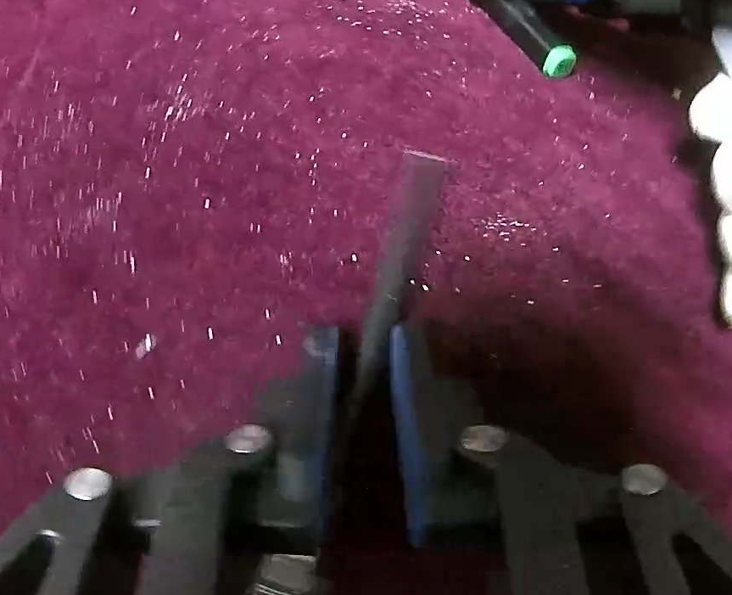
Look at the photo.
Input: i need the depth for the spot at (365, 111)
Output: 16.9cm
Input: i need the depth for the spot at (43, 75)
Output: 16.9cm
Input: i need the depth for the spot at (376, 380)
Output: 12.6cm
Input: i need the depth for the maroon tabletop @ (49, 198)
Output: 14.5cm
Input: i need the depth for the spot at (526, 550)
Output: 6.0cm
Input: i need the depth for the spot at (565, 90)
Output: 18.3cm
